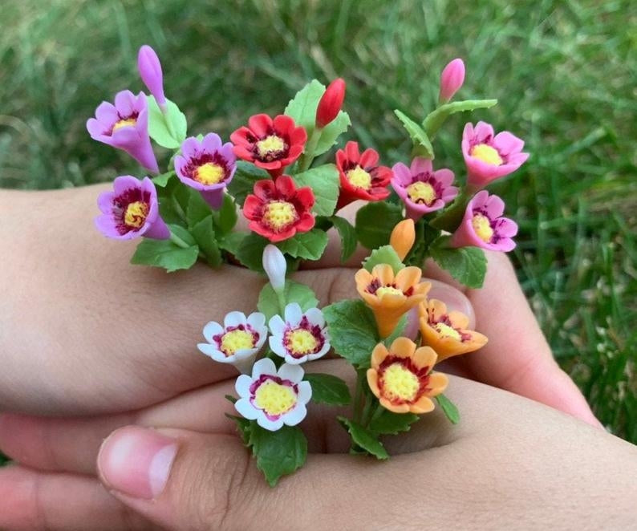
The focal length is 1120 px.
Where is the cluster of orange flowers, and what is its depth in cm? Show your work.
Location: (403, 354)
Endpoints: (395, 227), (421, 411)
Apparent span = sqrt((421 - 395)**2 + (411 - 227)**2) = 186 px
True span ~ 3.2 cm
Depth = focal length * true span / apparent span = 1120 * 3.2 / 186 = 19.3 cm
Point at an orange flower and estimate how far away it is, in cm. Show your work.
Location: (405, 377)
Endpoints: (374, 349), (433, 404)
Apparent span = sqrt((433 - 374)**2 + (404 - 349)**2) = 81 px
True span ~ 1.4 cm
Depth = focal length * true span / apparent span = 1120 * 1.4 / 81 = 19.4 cm
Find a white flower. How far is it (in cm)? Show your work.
Location: (273, 395)
Endpoints: (237, 391), (310, 397)
Apparent span = sqrt((310 - 237)**2 + (397 - 391)**2) = 73 px
True span ~ 1.3 cm
Depth = focal length * true span / apparent span = 1120 * 1.3 / 73 = 19.9 cm
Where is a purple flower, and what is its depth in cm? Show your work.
Location: (125, 127)
Endpoints: (106, 101), (157, 171)
Apparent span = sqrt((157 - 106)**2 + (171 - 101)**2) = 87 px
True span ~ 1.7 cm
Depth = focal length * true span / apparent span = 1120 * 1.7 / 87 = 21.9 cm
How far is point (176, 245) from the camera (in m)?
0.225
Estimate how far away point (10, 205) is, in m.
0.278
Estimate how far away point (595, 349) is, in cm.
29.2
